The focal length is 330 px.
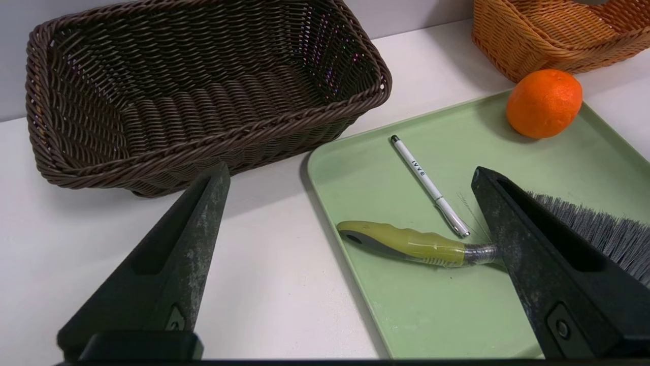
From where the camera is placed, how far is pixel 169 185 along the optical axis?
0.32 metres

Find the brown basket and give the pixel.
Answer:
[213,132]

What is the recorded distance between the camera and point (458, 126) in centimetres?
40.8

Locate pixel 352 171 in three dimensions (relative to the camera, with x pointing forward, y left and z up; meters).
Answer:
(0.364, -0.030, 0.015)

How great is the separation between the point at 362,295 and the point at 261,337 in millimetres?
94

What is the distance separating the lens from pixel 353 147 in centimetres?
38.1

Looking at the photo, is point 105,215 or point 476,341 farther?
point 105,215

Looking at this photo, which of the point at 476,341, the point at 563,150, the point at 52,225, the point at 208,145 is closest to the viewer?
the point at 208,145

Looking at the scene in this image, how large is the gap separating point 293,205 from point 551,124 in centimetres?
30.1

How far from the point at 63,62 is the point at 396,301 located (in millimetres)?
382

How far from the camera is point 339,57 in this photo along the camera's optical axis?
0.36 metres

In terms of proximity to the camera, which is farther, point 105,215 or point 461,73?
point 461,73

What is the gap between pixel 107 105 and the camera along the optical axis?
1.157 feet

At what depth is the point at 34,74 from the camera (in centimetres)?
27.5

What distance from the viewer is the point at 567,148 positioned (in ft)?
1.31

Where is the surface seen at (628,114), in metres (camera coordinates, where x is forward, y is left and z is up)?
(0.438, -0.411, 0.096)

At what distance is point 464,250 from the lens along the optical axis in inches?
11.52

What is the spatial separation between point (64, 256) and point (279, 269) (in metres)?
0.20
